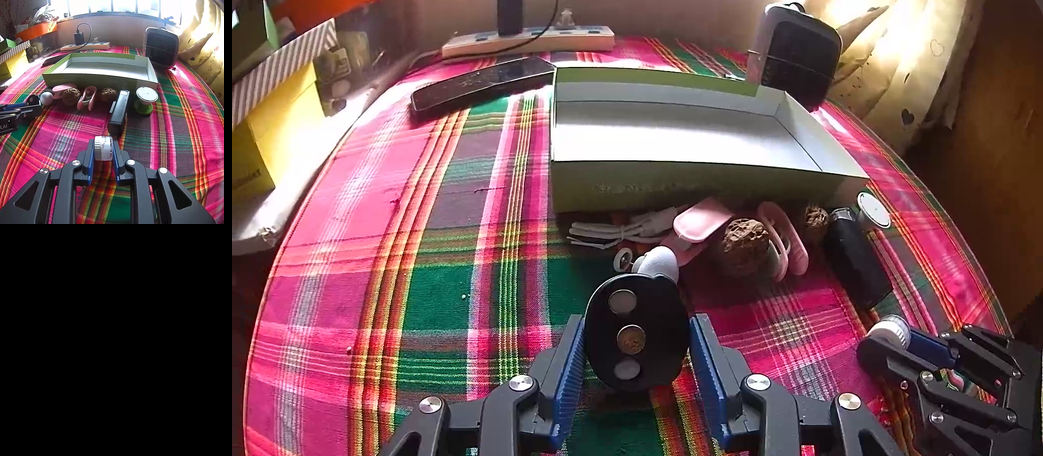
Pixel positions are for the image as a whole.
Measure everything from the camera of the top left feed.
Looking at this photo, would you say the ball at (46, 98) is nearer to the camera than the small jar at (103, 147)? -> Nope
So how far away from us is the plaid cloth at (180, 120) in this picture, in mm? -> 159 mm
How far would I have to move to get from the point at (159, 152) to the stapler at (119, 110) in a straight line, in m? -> 0.077 m
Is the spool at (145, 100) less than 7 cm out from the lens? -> Nope
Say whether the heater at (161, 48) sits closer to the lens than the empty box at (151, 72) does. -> Nope
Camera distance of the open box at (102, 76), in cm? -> 17.5 cm
